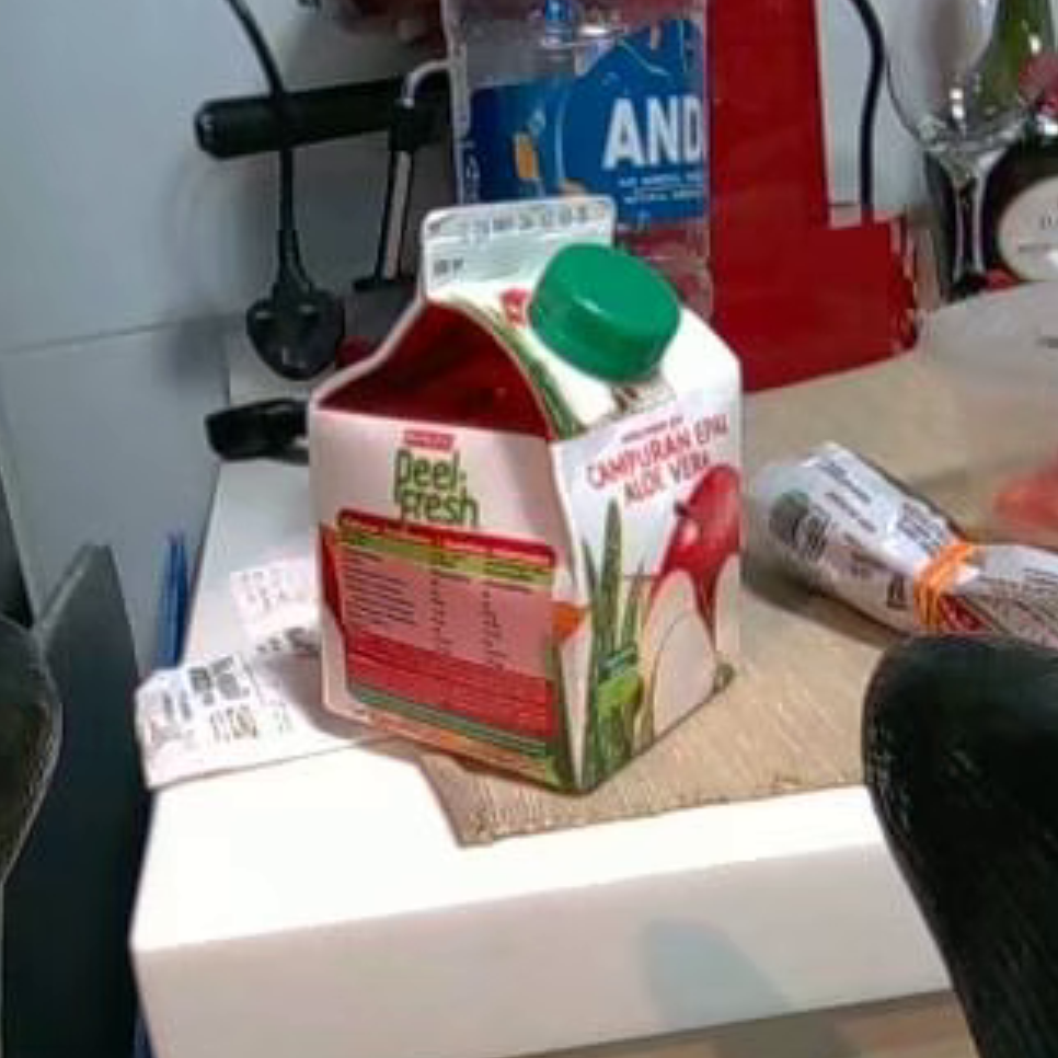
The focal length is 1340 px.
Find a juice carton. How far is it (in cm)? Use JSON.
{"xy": [527, 497], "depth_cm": 23.5}
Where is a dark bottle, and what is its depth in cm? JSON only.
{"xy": [1053, 208], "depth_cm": 65.5}
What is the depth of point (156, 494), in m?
0.80
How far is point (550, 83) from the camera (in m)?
0.32
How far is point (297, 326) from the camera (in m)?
0.63
